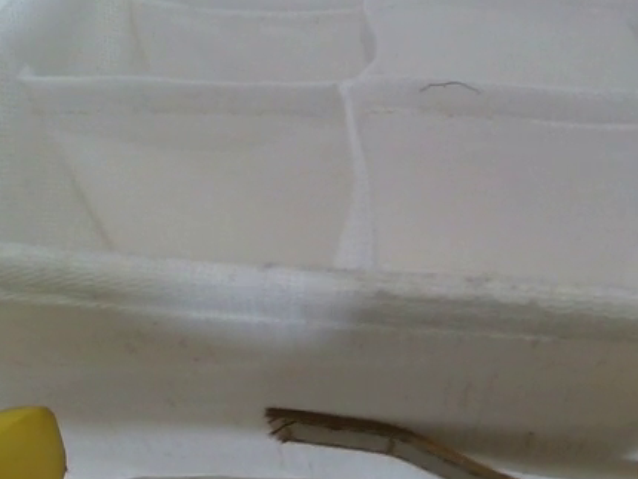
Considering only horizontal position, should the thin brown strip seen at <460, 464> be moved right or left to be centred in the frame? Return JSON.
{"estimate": "left"}
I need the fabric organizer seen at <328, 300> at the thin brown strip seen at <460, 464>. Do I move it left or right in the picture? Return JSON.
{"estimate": "right"}
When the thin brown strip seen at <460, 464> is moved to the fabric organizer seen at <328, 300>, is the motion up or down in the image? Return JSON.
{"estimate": "up"}
